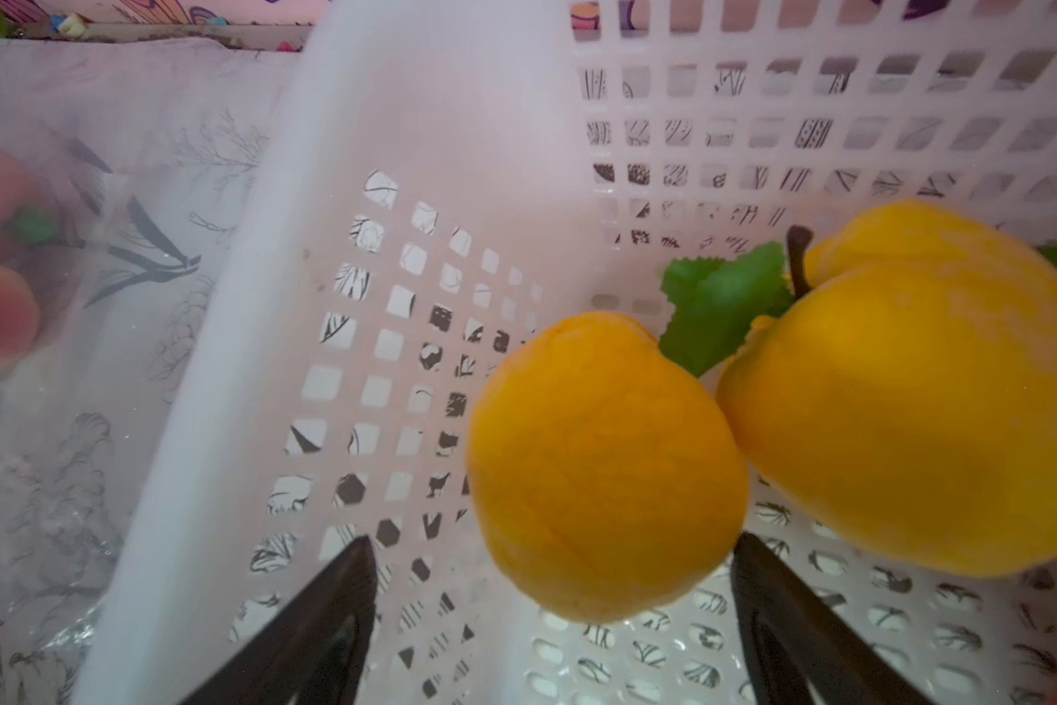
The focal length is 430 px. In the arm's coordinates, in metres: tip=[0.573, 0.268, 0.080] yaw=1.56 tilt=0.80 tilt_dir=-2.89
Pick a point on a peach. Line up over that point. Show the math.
Peach: pixel (605, 465)
Where the gripper would land: (554, 563)
Offset right in the picture ~ 0.014 m
Offset up in the picture ~ 0.019 m
Picture right, in the arm's axes = (cos(yaw), sin(yaw)) = (cos(1.56), sin(1.56)) = (0.011, 1.000)
Picture up, in the arm's axes = (-sin(yaw), cos(yaw)) = (-1.000, 0.011)
Move = offset right * picture right + offset up * picture up = 0.014 * (0.011, 1.000) + 0.019 * (-1.000, 0.011) = (-0.019, 0.014) m
Target = tip + move = (0.573, 0.268) + (-0.019, 0.014) = (0.554, 0.282) m
Length of the move = sqrt((-0.019)**2 + 0.014**2) = 0.024 m
Already lined up (within 0.02 m)? 0.024 >= 0.02, so no
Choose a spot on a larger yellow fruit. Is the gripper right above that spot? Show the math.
Larger yellow fruit: pixel (925, 407)
Where the gripper would land: (554, 563)
Offset right in the picture ~ 0.071 m
Offset up in the picture ~ 0.029 m
Picture right, in the arm's axes = (cos(yaw), sin(yaw)) = (cos(1.56), sin(1.56)) = (0.011, 1.000)
Picture up, in the arm's axes = (-sin(yaw), cos(yaw)) = (-1.000, 0.011)
Move = offset right * picture right + offset up * picture up = 0.071 * (0.011, 1.000) + 0.029 * (-1.000, 0.011) = (-0.028, 0.071) m
Target = tip + move = (0.573, 0.268) + (-0.028, 0.071) = (0.545, 0.339) m
Length of the move = sqrt((-0.028)**2 + 0.071**2) = 0.076 m
Lined up (within 0.02 m)? 0.076 >= 0.02, so no
